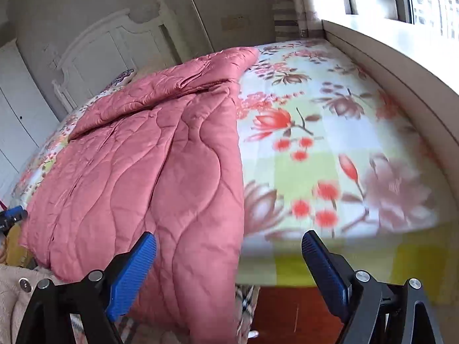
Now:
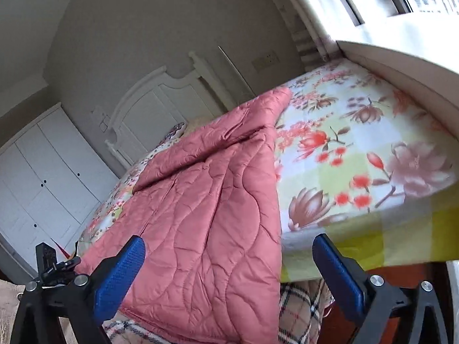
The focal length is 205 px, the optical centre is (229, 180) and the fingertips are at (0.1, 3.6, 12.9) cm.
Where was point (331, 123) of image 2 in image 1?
[299, 105]
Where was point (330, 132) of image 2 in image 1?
[296, 115]
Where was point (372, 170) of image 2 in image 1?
[344, 179]
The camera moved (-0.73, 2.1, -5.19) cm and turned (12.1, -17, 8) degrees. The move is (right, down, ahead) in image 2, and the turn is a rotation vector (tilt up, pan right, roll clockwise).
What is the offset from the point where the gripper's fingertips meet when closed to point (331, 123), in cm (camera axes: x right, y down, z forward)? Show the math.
Same point in image 1: (299, 105)
Lens distortion: too large to triangulate
Estimated depth ≈ 26.7 cm
Right of the camera ≈ 15.1 cm
Down from the camera ≈ -8.3 cm
From the fingertips = (right, down, depth) - fingertips = (15.1, -8.3, 26.7) - (0.1, 3.6, 12.9) = (15.0, -11.9, 13.8) cm
Between the fingers? no
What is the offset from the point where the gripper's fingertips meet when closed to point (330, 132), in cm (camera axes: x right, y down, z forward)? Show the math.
Same point in image 1: (296, 115)
Lens distortion: too large to triangulate
Estimated depth ≈ 25.3 cm
Right of the camera ≈ 14.0 cm
Down from the camera ≈ -6.5 cm
From the fingertips = (right, down, depth) - fingertips = (14.0, -6.5, 25.3) - (0.1, 3.6, 12.9) = (13.9, -10.1, 12.4) cm
Between the fingers? no
